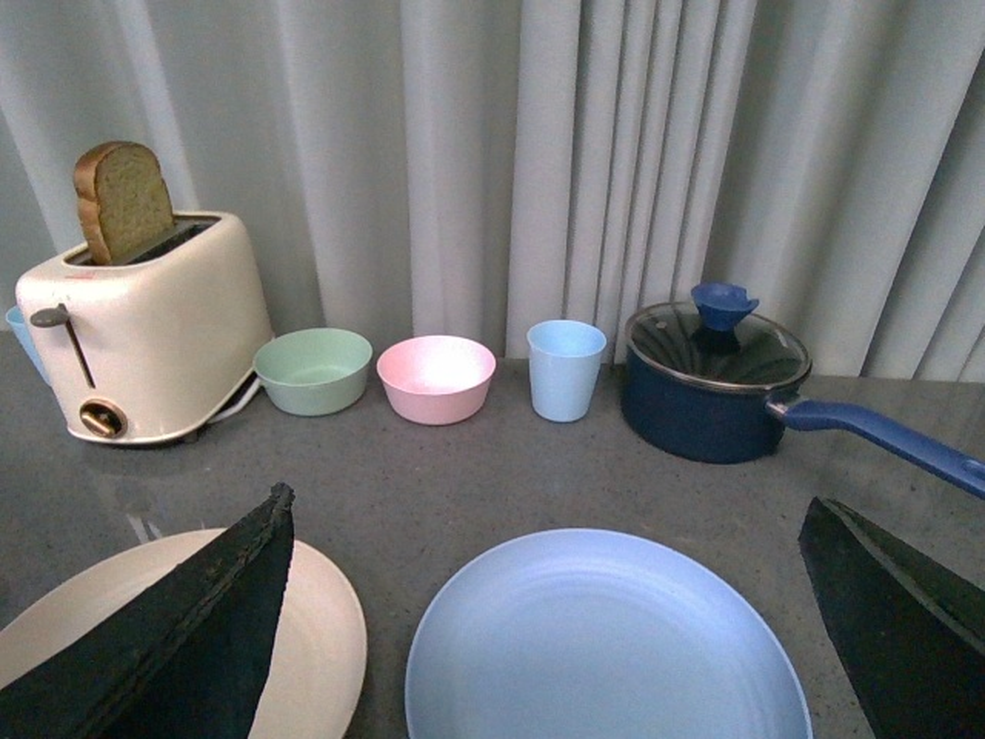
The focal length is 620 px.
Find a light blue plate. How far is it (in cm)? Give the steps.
Position in the image: (599, 641)
Endpoints: (416, 633), (773, 633)
Span in pixels = 773 - 416 = 357 px
Physical span ≈ 21.6 cm
Depth = focal length · physical span / span in pixels = 620 · 21.6 / 357 = 37.5 cm
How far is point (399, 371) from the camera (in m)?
0.64
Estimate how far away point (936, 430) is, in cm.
61.5
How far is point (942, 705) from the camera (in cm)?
7.4
